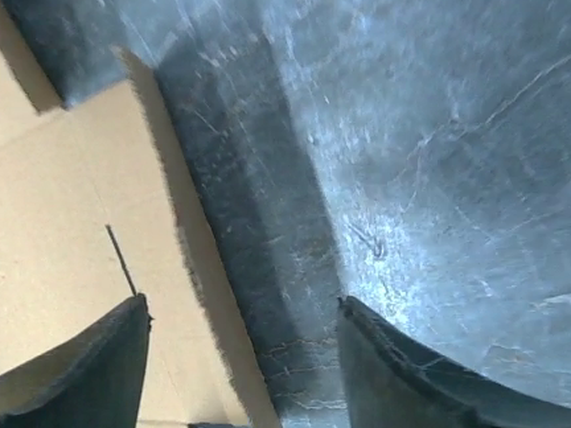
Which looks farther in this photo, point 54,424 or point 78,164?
point 78,164

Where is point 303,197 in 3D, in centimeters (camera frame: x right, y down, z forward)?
(0.7, -0.6, 20.7)

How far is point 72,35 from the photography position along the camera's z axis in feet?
0.783

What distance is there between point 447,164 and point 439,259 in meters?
0.035

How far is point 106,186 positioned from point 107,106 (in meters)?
0.041

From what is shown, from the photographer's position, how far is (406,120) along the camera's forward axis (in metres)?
0.181

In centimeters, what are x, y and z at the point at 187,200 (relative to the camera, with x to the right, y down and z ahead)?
(-4.2, -0.6, 21.8)

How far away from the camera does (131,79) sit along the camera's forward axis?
0.205 meters

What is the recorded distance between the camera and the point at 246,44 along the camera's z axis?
200 millimetres

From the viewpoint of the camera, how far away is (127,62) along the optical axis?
8.15 inches

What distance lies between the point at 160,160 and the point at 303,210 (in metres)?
0.061

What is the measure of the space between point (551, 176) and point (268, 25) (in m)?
0.109

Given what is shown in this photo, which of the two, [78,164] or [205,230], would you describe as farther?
[78,164]

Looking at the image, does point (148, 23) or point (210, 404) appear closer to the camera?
point (148, 23)

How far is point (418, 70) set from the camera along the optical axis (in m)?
0.175

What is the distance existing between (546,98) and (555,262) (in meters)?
0.052

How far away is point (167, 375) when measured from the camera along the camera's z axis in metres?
0.277

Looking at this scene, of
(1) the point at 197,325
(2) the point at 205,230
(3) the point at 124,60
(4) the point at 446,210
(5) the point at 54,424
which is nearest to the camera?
(5) the point at 54,424

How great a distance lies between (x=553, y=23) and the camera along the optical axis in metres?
0.155

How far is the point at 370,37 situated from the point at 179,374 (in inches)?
7.61

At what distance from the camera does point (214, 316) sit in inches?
8.14

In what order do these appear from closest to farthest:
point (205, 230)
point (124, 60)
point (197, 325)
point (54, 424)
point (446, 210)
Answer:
point (54, 424) < point (446, 210) < point (124, 60) < point (205, 230) < point (197, 325)

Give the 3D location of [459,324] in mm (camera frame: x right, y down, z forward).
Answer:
(64, 41, 193)
